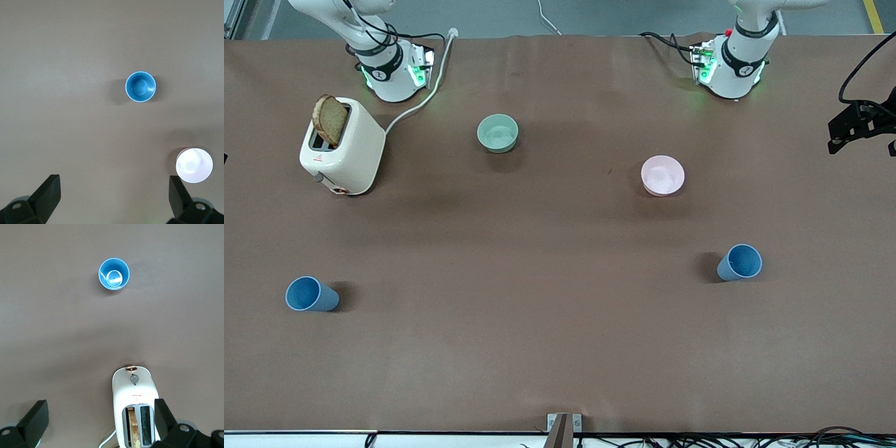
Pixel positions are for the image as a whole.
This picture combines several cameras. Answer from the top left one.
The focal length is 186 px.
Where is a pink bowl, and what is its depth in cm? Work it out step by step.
Pixel: (194, 165)
Endpoints: (176, 165), (212, 165)
Span in the image = 212 - 176 = 36 px
True span ≈ 11.9 cm
Depth = focal length * true span / span in the image = 186 * 11.9 / 36 = 61.5 cm
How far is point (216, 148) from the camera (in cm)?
63.0
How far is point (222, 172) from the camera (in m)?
0.642
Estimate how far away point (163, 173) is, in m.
0.649
